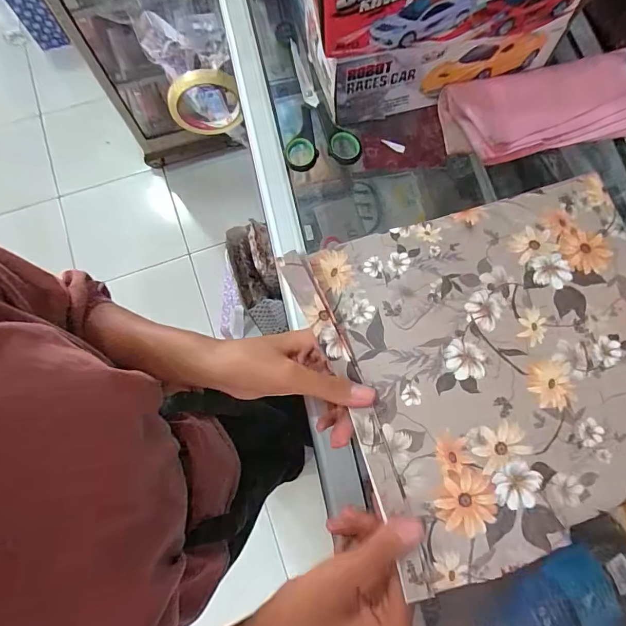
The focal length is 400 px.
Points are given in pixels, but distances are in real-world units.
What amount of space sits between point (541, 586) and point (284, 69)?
0.71 m

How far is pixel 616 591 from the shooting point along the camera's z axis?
1.303 feet

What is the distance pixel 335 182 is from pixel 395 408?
384 millimetres

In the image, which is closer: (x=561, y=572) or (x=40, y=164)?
(x=561, y=572)

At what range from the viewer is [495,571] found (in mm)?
219

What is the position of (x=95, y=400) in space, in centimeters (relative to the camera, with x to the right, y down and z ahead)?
(-12.7, 5.1, 24.8)

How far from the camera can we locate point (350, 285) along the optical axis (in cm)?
28.2

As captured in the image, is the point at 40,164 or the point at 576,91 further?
the point at 40,164

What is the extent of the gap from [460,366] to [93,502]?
0.743 feet

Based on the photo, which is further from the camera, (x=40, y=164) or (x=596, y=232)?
(x=40, y=164)

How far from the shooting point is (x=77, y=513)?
0.22 metres

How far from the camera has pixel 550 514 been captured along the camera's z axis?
0.23m

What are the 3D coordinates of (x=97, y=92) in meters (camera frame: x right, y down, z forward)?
(-0.815, -0.847, 1.589)

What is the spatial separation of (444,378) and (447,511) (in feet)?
0.26

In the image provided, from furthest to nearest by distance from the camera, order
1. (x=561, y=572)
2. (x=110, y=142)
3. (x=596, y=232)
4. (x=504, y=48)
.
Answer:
(x=110, y=142) > (x=561, y=572) > (x=504, y=48) > (x=596, y=232)

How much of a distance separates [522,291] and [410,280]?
0.250ft

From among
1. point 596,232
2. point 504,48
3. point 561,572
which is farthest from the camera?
point 561,572

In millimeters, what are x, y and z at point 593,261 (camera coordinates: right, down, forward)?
(198, -37, 267)

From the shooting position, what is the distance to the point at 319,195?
0.55m

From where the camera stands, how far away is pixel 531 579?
1.308 feet

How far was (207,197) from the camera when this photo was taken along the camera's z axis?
1.60 m

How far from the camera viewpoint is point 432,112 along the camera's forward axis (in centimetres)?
58.1

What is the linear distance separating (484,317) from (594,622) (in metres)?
0.37
